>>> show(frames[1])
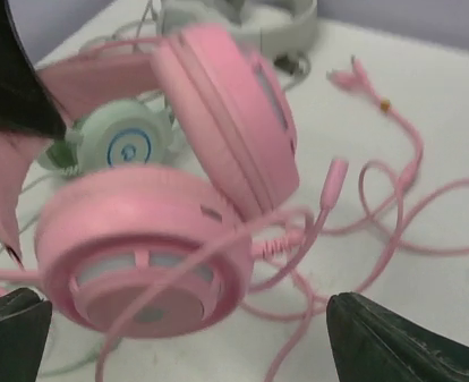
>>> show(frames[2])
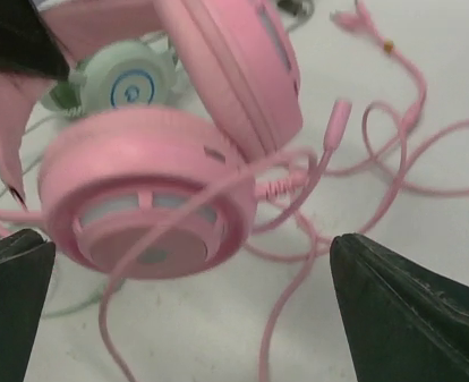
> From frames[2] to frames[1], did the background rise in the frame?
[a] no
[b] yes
a
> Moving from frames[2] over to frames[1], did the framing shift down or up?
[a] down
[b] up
b
